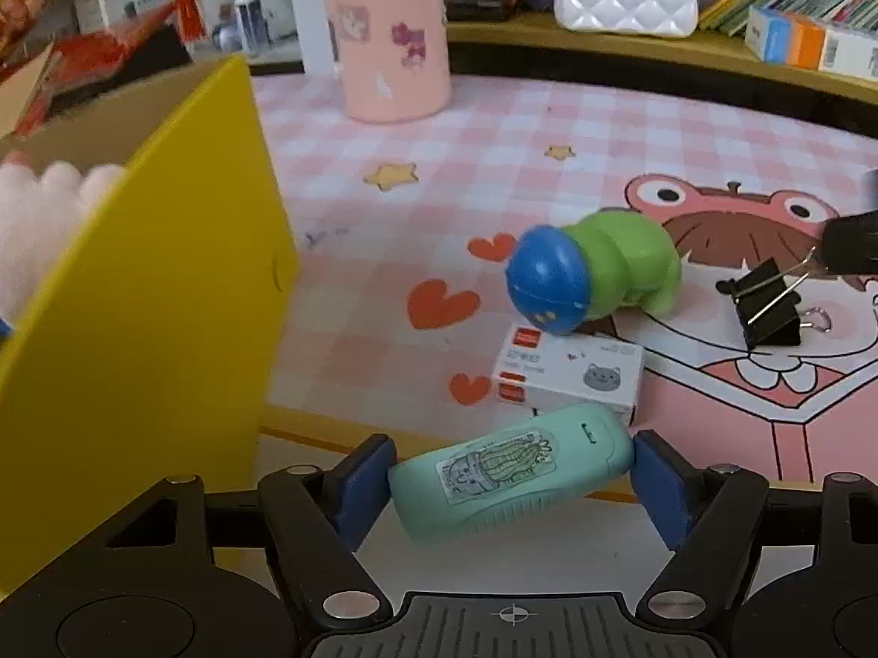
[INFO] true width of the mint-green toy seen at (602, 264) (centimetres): 3.8
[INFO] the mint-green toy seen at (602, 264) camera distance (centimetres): 20.1
